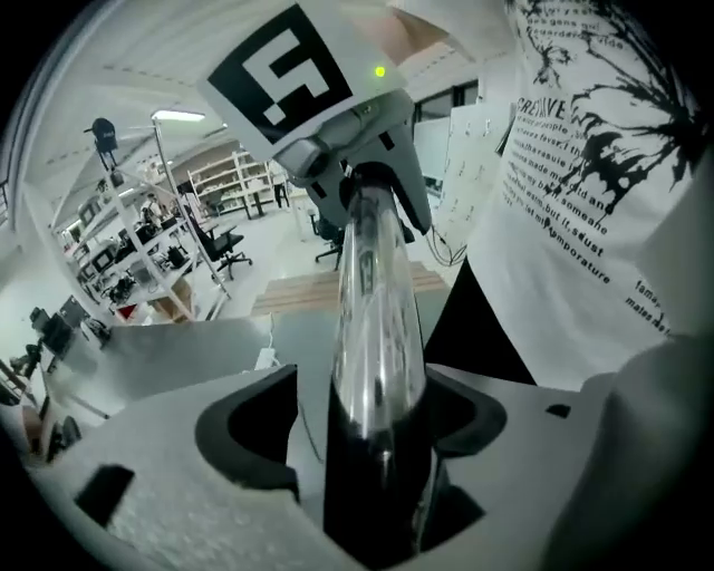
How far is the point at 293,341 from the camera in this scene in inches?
39.85

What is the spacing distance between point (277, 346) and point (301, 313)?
29.4 centimetres

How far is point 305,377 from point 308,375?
0.02 metres

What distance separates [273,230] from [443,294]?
3.46 metres

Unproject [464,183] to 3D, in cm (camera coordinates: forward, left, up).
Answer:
(161.4, -125.6, 118.0)

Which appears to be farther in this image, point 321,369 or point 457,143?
point 457,143

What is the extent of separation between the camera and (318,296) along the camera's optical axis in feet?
4.82

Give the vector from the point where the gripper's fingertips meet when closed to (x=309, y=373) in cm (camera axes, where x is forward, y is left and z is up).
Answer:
(75.4, 28.1, -45.4)

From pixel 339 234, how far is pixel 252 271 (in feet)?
4.68

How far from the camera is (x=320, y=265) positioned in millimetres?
2195

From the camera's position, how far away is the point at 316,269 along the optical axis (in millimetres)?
2152

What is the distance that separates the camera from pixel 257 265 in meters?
2.29

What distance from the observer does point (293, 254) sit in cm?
246.1

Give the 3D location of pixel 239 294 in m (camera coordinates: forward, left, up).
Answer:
(1.817, 1.457, -0.143)

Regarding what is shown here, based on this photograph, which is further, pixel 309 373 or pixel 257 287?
pixel 257 287

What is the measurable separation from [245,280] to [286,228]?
5.772 feet

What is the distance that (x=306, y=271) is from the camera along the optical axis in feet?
6.98

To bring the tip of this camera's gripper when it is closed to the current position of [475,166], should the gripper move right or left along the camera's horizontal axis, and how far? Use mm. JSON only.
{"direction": "right", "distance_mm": 1245}

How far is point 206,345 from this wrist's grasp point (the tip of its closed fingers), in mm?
1454

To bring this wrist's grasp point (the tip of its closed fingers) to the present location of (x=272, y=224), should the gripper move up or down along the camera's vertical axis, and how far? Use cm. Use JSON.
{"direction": "up", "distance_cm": 144.3}

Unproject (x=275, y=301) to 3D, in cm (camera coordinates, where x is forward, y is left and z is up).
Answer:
(142.6, 75.0, -16.6)

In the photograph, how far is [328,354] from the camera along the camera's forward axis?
0.95m

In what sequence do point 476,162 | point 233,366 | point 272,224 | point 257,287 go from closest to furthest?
point 233,366 → point 476,162 → point 257,287 → point 272,224

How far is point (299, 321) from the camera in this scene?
113.2 cm

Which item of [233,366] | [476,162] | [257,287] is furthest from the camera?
[257,287]

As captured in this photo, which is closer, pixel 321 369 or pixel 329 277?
pixel 321 369

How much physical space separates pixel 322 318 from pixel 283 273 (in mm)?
1256
